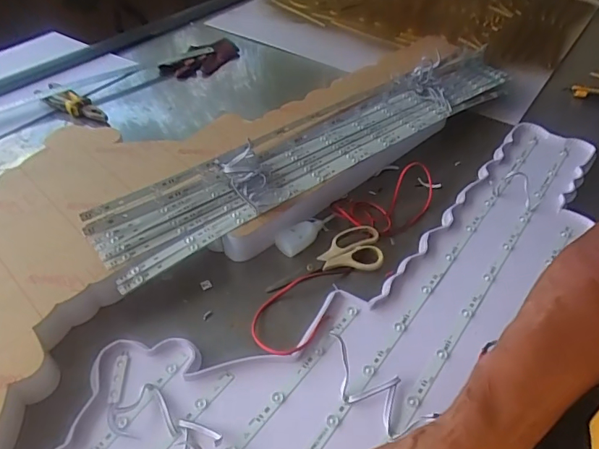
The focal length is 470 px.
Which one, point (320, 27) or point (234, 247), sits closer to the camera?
point (234, 247)

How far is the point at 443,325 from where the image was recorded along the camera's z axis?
2.036 ft

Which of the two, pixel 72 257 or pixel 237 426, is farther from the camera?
pixel 72 257

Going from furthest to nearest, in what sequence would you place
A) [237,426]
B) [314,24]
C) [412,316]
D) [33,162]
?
[314,24]
[33,162]
[412,316]
[237,426]

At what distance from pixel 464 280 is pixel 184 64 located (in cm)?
83.9

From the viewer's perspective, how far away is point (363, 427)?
520 millimetres

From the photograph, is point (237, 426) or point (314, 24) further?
point (314, 24)

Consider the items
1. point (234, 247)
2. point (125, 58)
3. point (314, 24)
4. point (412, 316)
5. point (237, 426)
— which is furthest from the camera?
point (314, 24)

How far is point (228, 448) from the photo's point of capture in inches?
19.78

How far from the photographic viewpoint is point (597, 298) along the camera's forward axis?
346 millimetres

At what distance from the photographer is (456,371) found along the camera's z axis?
1.883 ft

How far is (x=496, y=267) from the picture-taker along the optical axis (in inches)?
27.37

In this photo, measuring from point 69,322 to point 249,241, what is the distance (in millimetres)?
262

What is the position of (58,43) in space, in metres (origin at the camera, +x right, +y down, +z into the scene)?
(-0.606, -0.454, 1.181)

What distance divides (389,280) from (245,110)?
81.2cm

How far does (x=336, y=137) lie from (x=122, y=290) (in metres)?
0.451

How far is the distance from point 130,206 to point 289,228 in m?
0.237

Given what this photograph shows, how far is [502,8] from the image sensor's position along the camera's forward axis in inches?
60.45

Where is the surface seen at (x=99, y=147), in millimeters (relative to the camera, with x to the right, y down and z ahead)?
(-346, -134, 813)

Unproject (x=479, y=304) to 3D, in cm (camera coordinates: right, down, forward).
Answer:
(24.8, 11.1, 64.8)

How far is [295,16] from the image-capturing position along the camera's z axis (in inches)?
56.08

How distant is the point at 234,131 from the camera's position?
0.872m

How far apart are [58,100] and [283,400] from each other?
0.822m
